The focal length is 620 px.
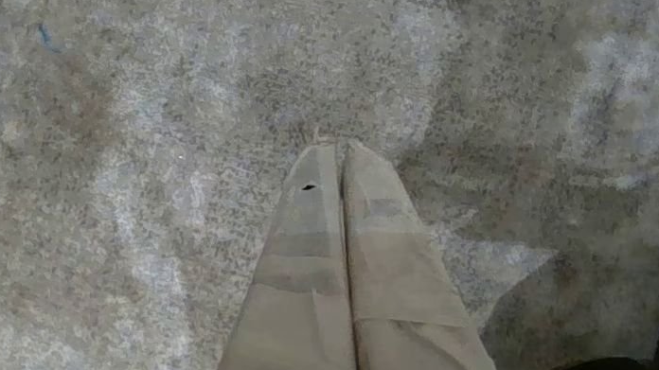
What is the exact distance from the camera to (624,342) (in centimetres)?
53.7

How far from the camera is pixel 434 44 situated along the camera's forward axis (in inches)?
18.43

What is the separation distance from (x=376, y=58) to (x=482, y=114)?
9.3 centimetres

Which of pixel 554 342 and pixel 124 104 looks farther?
pixel 554 342

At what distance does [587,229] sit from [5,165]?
47.6 cm

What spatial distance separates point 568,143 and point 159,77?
322mm

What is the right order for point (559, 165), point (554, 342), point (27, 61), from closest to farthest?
point (27, 61) → point (559, 165) → point (554, 342)

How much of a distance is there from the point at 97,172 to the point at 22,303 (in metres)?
0.141

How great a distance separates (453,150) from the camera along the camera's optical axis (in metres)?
0.489

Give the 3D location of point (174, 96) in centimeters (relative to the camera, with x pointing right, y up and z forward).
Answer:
(-12.2, 6.8, 47.0)

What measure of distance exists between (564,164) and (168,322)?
0.351 m

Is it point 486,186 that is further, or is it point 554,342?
point 554,342

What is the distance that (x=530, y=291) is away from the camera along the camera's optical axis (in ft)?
1.713

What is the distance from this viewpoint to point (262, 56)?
46.5cm

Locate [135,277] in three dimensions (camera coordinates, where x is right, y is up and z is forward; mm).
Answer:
(-166, -79, 507)

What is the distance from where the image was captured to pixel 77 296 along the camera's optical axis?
0.510 meters

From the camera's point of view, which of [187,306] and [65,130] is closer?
[65,130]

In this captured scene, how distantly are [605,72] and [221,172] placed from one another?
304 mm

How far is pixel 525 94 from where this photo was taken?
1.574 feet

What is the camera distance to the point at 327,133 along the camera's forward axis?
1.580ft

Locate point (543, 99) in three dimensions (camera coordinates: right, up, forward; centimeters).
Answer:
(16.1, 6.5, 48.1)

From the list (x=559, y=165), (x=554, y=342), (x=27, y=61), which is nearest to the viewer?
(x=27, y=61)

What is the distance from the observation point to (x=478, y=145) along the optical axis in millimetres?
489
